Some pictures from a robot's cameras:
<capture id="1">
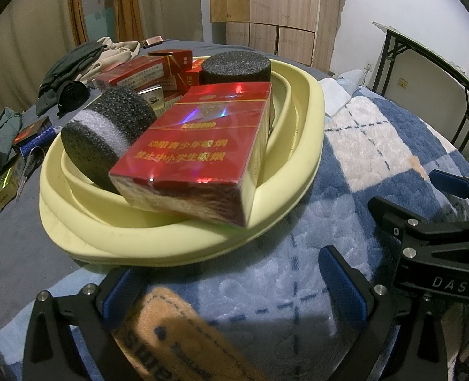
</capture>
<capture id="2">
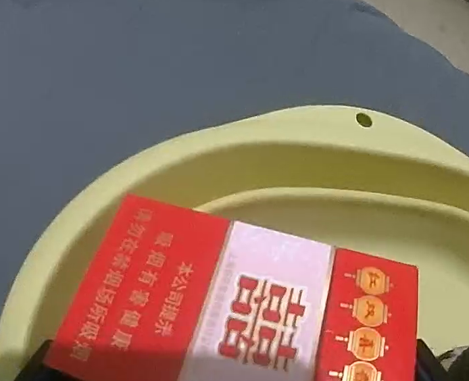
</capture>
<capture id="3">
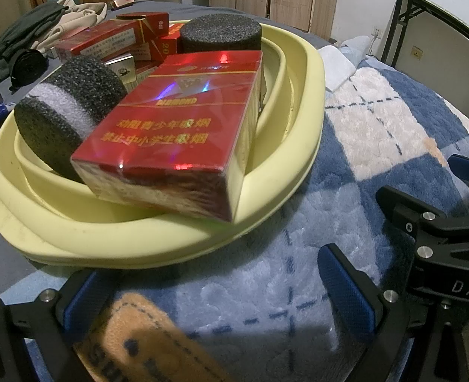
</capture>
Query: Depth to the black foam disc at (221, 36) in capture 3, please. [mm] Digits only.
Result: 136
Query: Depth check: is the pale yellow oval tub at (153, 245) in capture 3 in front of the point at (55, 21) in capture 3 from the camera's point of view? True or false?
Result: True.
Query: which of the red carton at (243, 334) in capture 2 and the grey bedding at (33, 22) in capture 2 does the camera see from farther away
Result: grey bedding
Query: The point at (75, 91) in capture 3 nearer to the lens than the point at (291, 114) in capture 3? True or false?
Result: True.
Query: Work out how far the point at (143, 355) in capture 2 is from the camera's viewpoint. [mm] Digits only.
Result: 84
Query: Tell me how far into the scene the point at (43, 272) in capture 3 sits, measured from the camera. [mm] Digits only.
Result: 82
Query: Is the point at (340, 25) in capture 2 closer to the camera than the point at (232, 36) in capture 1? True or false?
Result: True.
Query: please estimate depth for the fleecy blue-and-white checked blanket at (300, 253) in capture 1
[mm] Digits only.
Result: 95
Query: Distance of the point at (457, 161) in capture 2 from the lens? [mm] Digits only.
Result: 163
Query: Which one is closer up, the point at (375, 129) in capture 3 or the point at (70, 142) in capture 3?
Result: point at (70, 142) in capture 3
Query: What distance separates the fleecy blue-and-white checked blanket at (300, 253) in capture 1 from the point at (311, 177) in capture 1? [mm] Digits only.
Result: 40
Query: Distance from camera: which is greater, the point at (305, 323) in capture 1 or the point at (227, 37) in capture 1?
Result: point at (227, 37) in capture 1
